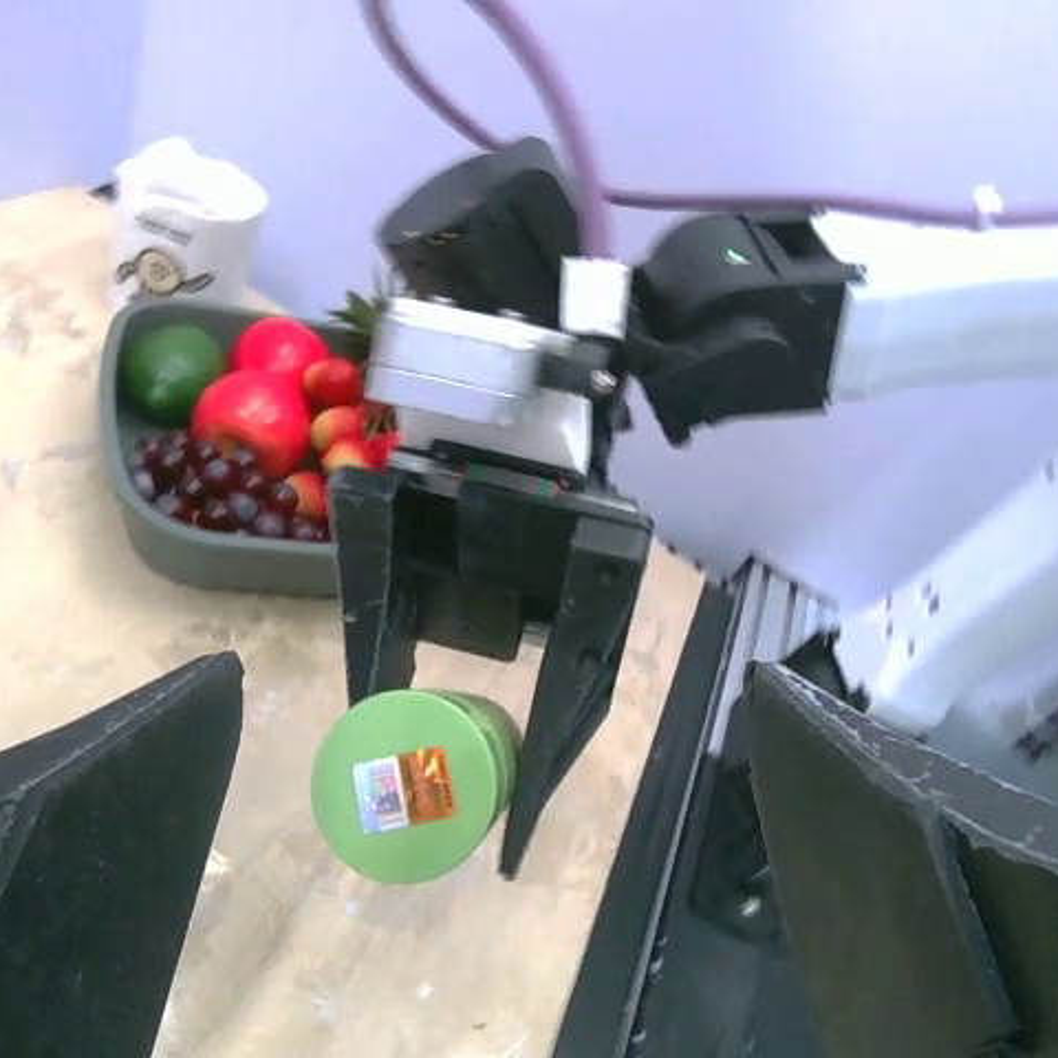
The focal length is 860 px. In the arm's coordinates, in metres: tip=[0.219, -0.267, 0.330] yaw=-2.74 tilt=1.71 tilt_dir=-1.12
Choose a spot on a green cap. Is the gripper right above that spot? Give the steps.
Green cap: pixel (417, 765)
Going straight down, the gripper lands: below the image
Gap right in the image: about 0.010 m
Gap up in the image: about 0.037 m
Image right, in the arm's axes = (cos(yaw), sin(yaw)) = (cos(-2.74), sin(-2.74)) = (-0.920, -0.391)
Image up, in the arm's axes = (-sin(yaw), cos(yaw)) = (0.391, -0.920)
Move = gap right * image right + gap up * image up = 0.010 * (-0.920, -0.391) + 0.037 * (0.391, -0.920) = (0.005, -0.038) m
New position = tip + move = (0.219, -0.267) + (0.005, -0.038) = (0.224, -0.305) m
Length of the move = sqrt(0.005^2 + (-0.038)^2) = 0.038 m
Lined up (within 0.02 m)? 0.038 >= 0.02, so no
